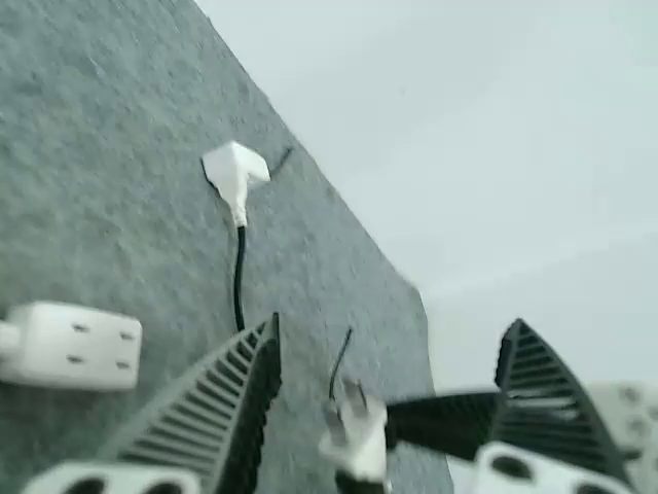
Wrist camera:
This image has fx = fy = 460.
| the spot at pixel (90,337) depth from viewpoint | 17.9cm. |
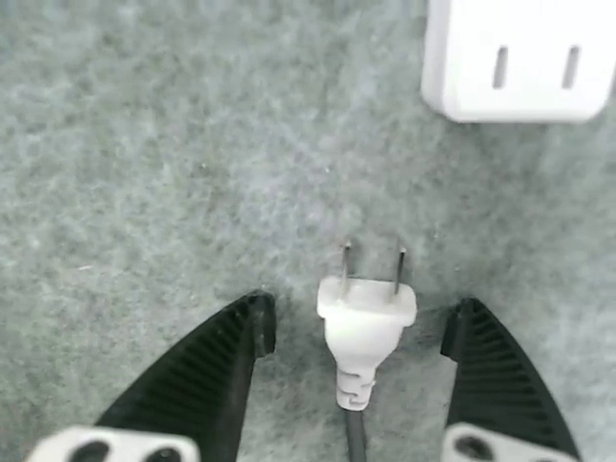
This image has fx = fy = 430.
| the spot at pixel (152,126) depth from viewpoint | 9.4cm. |
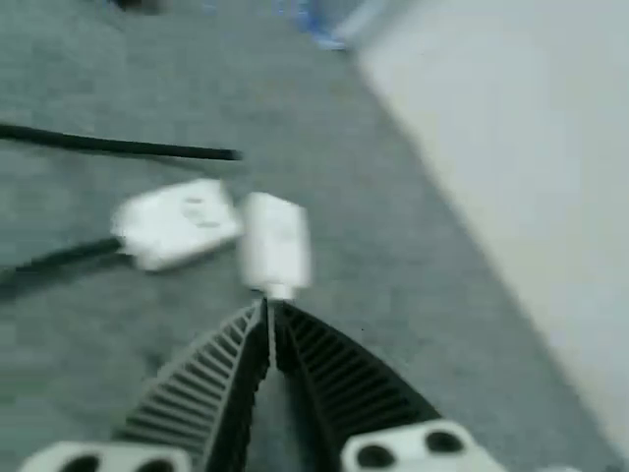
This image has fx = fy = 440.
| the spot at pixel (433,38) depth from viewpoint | 39.8cm. |
